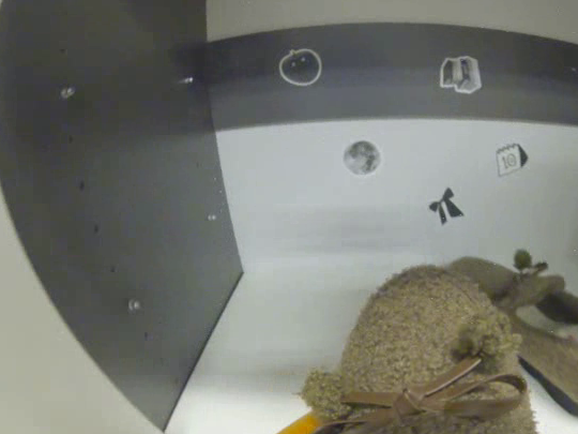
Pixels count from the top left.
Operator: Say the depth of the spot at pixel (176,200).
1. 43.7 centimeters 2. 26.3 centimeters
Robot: 2. 26.3 centimeters
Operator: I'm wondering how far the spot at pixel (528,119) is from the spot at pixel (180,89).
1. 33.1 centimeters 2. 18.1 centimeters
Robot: 1. 33.1 centimeters
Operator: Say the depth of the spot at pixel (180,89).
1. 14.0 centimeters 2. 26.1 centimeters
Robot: 2. 26.1 centimeters
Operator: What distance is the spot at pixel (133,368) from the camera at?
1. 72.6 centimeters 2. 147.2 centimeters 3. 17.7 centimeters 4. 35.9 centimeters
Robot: 3. 17.7 centimeters
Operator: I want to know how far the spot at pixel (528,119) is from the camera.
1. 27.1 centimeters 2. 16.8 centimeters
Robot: 1. 27.1 centimeters
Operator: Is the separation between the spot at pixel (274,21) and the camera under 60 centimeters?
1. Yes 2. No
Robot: 1. Yes
